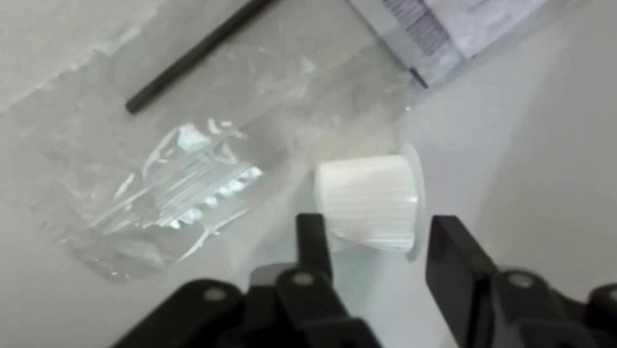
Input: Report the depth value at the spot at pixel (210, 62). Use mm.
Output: ~156 millimetres
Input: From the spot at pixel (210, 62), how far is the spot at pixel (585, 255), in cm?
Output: ~17.0 centimetres
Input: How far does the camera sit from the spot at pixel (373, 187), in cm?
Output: ~16.6 centimetres
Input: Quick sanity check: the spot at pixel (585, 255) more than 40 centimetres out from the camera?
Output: No
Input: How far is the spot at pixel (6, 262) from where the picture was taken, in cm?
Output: ~17.1 centimetres
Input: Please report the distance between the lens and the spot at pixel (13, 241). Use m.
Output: ~0.168 metres
